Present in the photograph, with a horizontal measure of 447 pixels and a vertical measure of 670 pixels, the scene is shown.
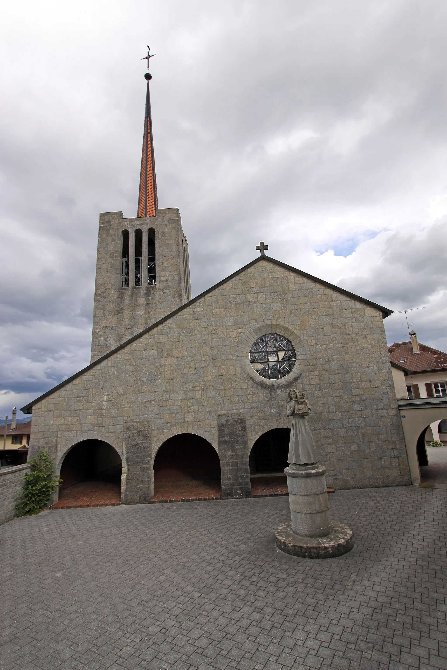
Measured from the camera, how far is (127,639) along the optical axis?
457 centimetres

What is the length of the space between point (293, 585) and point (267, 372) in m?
7.28

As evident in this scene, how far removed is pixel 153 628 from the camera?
4.77 m

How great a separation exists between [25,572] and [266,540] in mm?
5093

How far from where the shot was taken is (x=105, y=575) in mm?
6434

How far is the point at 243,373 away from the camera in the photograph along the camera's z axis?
1212cm

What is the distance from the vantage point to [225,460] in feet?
37.6

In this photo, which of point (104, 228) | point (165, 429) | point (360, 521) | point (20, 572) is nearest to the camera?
point (20, 572)

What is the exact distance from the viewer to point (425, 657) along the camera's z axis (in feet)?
13.0

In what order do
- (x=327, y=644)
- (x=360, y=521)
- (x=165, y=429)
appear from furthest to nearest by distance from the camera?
(x=165, y=429) > (x=360, y=521) > (x=327, y=644)

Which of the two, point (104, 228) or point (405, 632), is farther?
point (104, 228)

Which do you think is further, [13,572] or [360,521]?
[360,521]

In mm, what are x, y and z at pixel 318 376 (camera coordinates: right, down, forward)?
(3448, 1505, 12062)

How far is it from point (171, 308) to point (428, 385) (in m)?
19.4

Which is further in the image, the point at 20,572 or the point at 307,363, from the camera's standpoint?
the point at 307,363

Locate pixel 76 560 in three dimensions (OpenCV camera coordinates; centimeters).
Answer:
(-318, 487, 721)

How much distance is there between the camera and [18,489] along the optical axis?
1080cm

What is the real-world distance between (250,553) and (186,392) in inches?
234

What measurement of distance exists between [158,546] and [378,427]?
26.8 ft

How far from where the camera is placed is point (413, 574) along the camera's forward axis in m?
5.79

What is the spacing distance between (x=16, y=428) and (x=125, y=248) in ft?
76.2

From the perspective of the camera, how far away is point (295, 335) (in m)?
12.5

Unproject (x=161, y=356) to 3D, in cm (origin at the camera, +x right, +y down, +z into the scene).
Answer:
(-229, 79, 1235)
